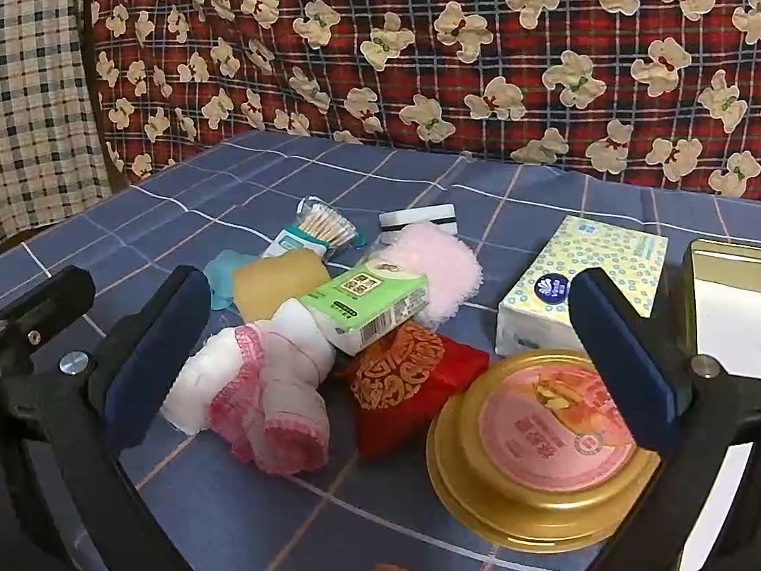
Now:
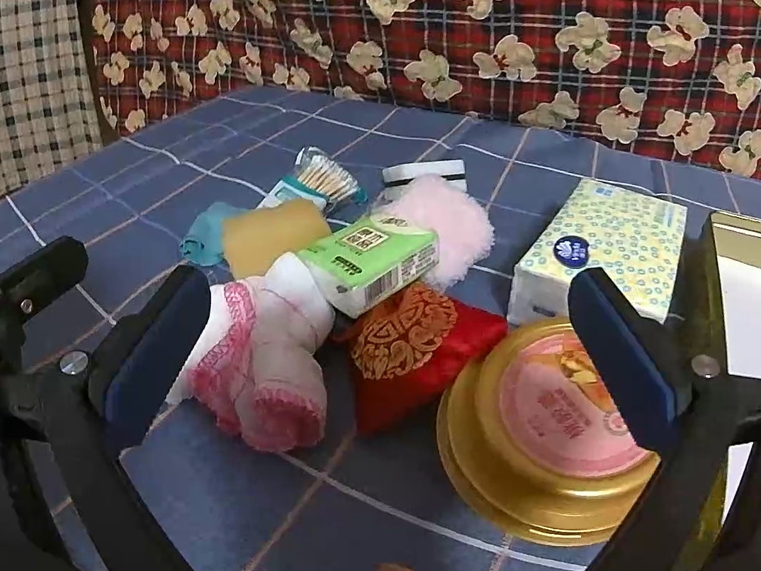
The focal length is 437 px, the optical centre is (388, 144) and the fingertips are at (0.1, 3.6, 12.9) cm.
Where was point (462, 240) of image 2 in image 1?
[450, 282]
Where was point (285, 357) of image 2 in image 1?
[291, 391]
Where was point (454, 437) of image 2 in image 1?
[441, 461]
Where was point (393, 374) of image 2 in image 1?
[387, 404]
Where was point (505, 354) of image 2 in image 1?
[487, 385]
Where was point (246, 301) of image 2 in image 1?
[256, 343]
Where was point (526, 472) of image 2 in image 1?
[505, 489]
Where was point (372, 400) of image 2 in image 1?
[369, 428]
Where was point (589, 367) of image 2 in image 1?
[563, 393]
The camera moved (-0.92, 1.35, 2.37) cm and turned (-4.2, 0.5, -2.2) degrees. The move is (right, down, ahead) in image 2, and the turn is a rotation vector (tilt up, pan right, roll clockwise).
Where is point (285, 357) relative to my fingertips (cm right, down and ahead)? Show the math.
In image 1: (291, 391)
Lens distortion: too large to triangulate
Depth ≈ 17.3 cm
Right of the camera ≈ -4.6 cm
Down from the camera ≈ 9.4 cm
Offset = (right, down, depth) − fingertips = (-4.6, 9.4, 17.3) − (0.1, 3.6, 12.9) = (-4.7, 5.8, 4.4) cm
Between the fingers? no
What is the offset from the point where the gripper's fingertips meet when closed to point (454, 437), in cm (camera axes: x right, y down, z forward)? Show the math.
In image 1: (441, 461)
Lens distortion: too large to triangulate
Depth ≈ 14.2 cm
Right of the camera ≈ 2.6 cm
Down from the camera ≈ 11.5 cm
Offset = (right, down, depth) − fingertips = (2.6, 11.5, 14.2) − (0.1, 3.6, 12.9) = (2.5, 7.9, 1.3) cm
Between the fingers? no
